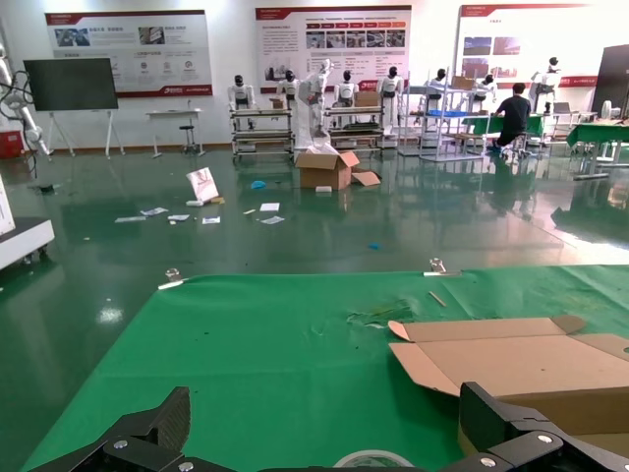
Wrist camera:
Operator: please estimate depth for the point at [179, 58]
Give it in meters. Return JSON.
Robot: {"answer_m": 5.53}
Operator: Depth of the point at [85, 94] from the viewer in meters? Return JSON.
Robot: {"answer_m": 5.62}
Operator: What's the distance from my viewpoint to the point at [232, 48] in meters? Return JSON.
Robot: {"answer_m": 5.62}
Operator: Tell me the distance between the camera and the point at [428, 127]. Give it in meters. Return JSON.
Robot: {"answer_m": 5.74}
